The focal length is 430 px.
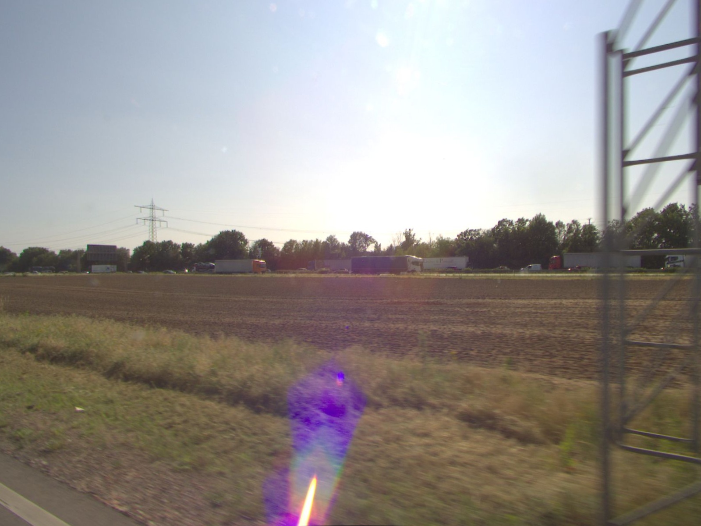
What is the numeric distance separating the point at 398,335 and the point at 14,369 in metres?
8.25

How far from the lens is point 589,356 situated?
27.8ft

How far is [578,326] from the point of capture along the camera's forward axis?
12252mm

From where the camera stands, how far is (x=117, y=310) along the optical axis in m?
23.7

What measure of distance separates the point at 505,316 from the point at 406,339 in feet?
18.8

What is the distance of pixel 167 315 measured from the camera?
19.9 metres

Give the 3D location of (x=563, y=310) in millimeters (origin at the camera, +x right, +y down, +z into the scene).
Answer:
(8186, 1759, 16381)

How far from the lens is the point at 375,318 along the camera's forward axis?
1593 centimetres

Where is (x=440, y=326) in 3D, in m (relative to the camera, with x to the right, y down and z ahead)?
(2.76, 1.86, 13.01)

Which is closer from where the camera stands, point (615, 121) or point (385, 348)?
point (615, 121)

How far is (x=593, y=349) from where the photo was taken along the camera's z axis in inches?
361

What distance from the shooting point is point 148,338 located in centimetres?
899

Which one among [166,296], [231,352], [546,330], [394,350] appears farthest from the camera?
[166,296]

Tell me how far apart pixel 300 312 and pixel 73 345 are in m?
11.5

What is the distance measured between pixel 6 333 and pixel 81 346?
3325 millimetres

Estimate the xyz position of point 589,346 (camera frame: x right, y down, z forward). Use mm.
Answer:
(5266, 1770, 9377)

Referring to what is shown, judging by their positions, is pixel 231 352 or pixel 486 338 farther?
pixel 486 338

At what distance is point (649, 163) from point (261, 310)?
19.7 m

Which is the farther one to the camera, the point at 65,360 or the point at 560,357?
the point at 560,357

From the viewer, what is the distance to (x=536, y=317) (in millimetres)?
14473

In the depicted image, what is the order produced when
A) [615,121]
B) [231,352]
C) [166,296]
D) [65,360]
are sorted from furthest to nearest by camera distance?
[166,296] → [65,360] → [231,352] → [615,121]

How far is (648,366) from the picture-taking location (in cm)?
754

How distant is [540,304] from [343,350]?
1404cm
